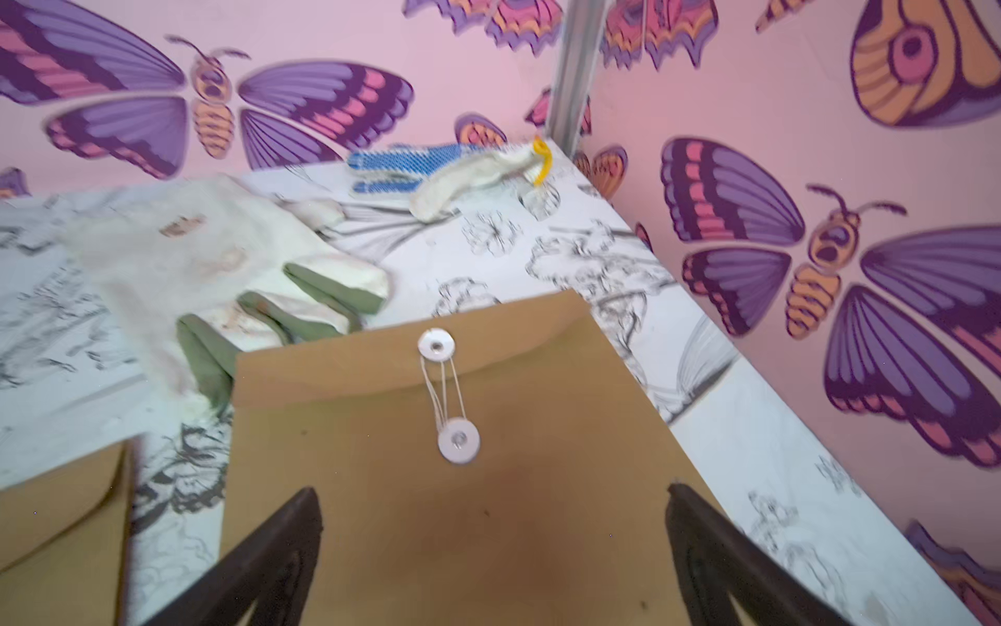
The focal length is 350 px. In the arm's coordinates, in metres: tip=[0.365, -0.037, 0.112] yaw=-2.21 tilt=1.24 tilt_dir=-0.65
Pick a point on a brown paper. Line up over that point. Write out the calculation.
Brown paper: pixel (526, 536)
Spot straight below the gripper: (485, 579)
Gap right in the picture: about 0.020 m
Gap up in the picture: about 0.017 m
Picture right, in the arm's axes = (cos(yaw), sin(yaw)) = (cos(-2.21), sin(-2.21)) = (-0.597, -0.803)
Picture up, in the arm's axes = (-sin(yaw), cos(yaw)) = (0.803, -0.597)
Move = gap right * picture right + gap up * picture up = 0.020 * (-0.597, -0.803) + 0.017 * (0.803, -0.597) = (0.002, -0.026) m
Goal = tip + move = (0.365, -0.037) + (0.002, -0.026) = (0.367, -0.063) m
Length of the move = sqrt(0.002^2 + (-0.026)^2) = 0.026 m
Lined up already (within 0.02 m)? 0.026 >= 0.02, so no
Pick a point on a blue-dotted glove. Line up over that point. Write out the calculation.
Blue-dotted glove: pixel (394, 170)
Spot straight below the gripper: (485, 579)
Gap right in the picture: about -0.106 m
Gap up in the picture: about 0.326 m
Picture right, in the arm's axes = (cos(yaw), sin(yaw)) = (cos(-2.21), sin(-2.21)) = (-0.597, -0.803)
Picture up, in the arm's axes = (-sin(yaw), cos(yaw)) = (0.803, -0.597)
Move = gap right * picture right + gap up * picture up = -0.106 * (-0.597, -0.803) + 0.326 * (0.803, -0.597) = (0.325, -0.110) m
Goal = tip + move = (0.365, -0.037) + (0.325, -0.110) = (0.690, -0.147) m
Length of the move = sqrt(0.325^2 + (-0.110)^2) = 0.343 m
Lined up already (within 0.02 m)? 0.343 >= 0.02, so no
